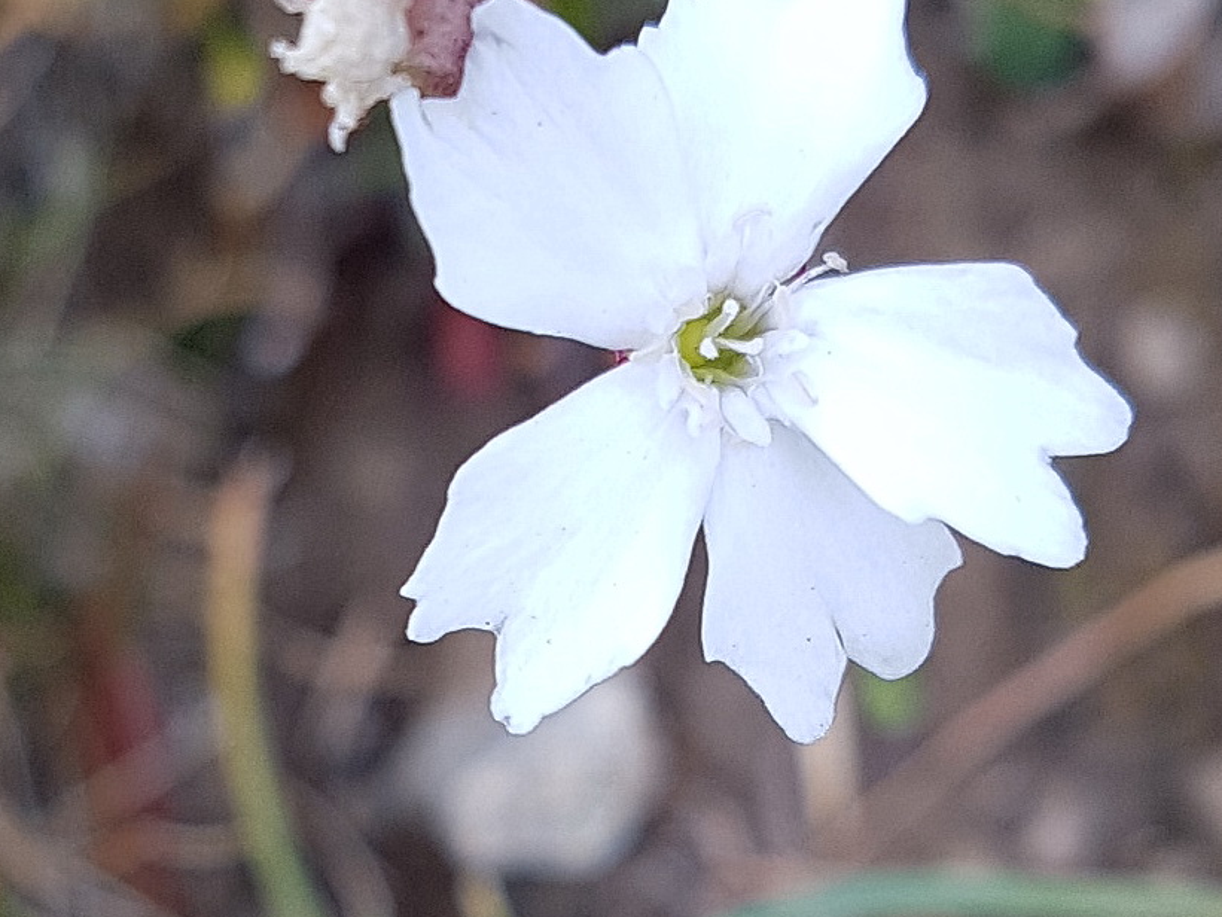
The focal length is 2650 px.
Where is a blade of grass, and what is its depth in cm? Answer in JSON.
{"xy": [295, 899], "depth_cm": 11.7}
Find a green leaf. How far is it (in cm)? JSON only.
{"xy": [899, 905], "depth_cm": 10.3}
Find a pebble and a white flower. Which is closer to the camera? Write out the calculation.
Pebble: at (538, 780), depth ≈ 13.0 cm
White flower: at (725, 343), depth ≈ 8.8 cm
Comparison: 8.8 < 13.0
Answer: white flower
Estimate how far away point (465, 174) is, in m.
0.083
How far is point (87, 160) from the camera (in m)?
0.138
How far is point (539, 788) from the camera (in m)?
0.130
